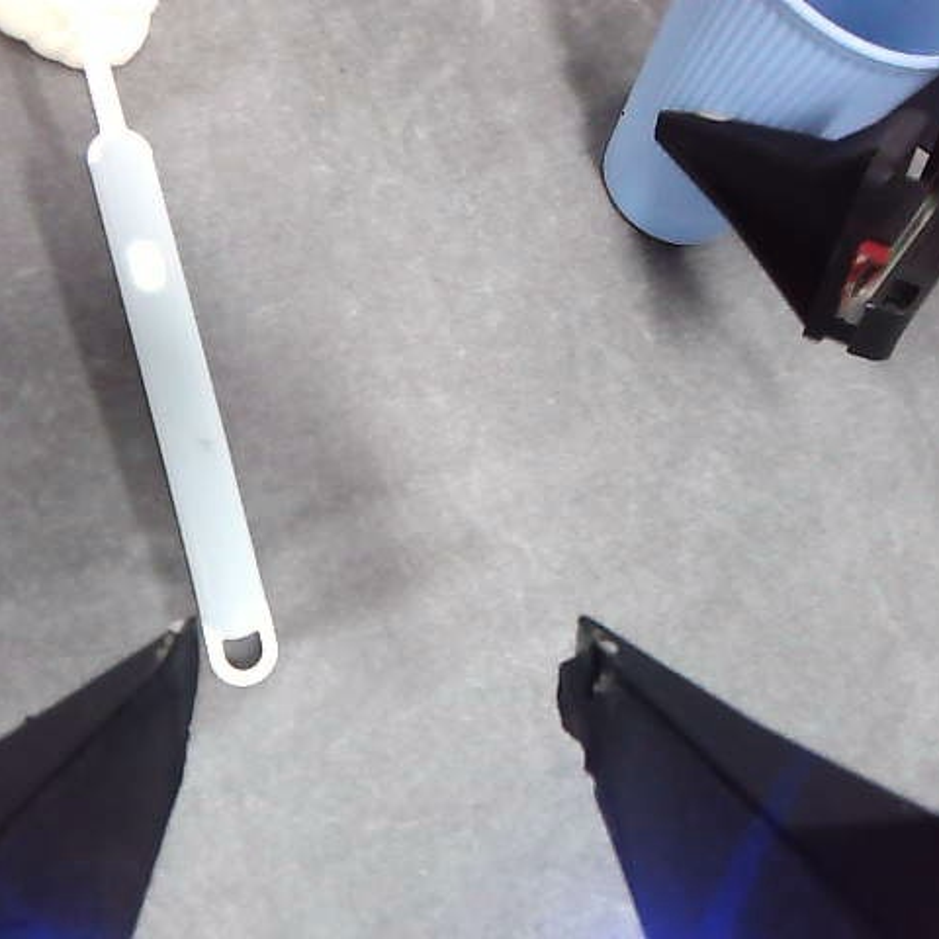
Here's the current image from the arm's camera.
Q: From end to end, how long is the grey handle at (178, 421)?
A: I'd put the grey handle at (178, 421) at 0.168 meters.
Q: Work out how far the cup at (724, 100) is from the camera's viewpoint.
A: Looks like 0.267 meters.
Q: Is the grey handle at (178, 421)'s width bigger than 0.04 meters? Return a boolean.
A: false
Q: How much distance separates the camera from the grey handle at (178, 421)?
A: 0.252 meters.
